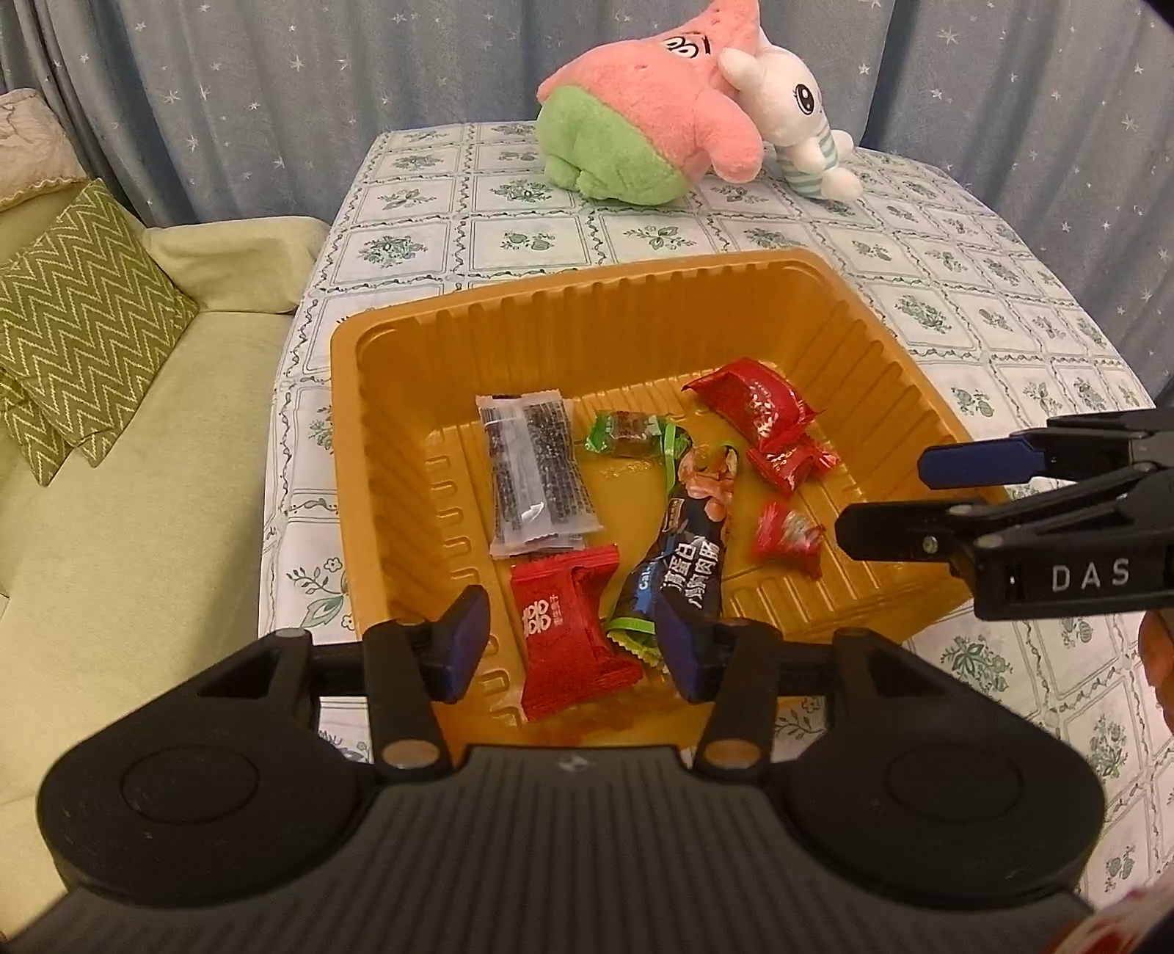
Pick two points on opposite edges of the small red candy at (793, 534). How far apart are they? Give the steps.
Real size ≈ 2.4 cm
Edge pixels: (784, 562), (801, 513)
Size in pixels = √((801 - 784)² + (562 - 513)²) = 52 px
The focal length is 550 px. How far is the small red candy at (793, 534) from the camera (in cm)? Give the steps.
Depth = focal length × real size / size in pixels = 550 × 2.4 / 52 = 25.4 cm
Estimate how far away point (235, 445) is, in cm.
67.7
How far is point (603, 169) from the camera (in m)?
0.374
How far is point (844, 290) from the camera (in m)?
0.270
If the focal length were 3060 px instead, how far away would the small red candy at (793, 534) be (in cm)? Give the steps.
Depth = focal length × real size / size in pixels = 3060 × 2.4 / 52 = 141.2 cm
